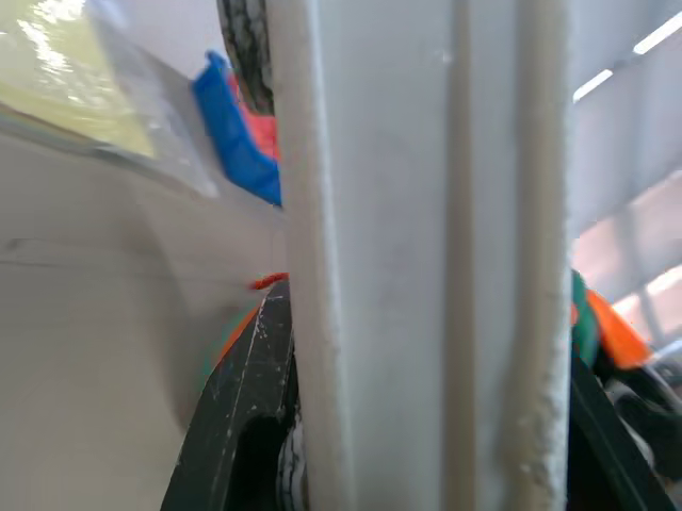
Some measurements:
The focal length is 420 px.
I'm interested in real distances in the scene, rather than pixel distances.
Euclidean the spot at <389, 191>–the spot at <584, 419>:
4.8 cm.
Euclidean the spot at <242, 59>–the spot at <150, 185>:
40.6 cm.
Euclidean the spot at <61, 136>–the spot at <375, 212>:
40.7 cm.
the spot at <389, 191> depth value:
5.8 cm.
